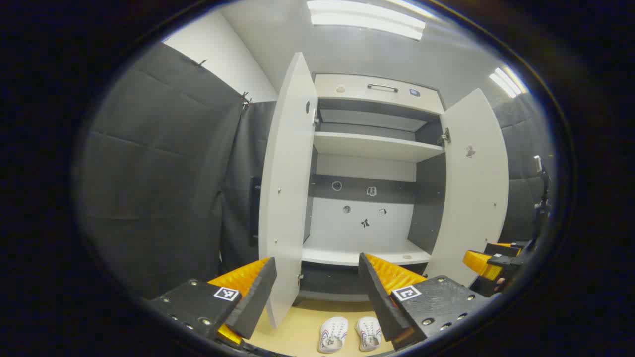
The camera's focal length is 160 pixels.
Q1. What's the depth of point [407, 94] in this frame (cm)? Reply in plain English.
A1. Roughly 50.2 centimeters.

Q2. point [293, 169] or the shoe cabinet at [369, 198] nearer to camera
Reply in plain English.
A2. Point [293, 169] is the nearer one.

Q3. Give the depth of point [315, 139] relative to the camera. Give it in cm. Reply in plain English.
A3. Somewhere near 56.1 centimeters.

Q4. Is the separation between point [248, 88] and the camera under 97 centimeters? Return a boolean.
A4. False

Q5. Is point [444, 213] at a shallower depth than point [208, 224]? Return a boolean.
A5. True

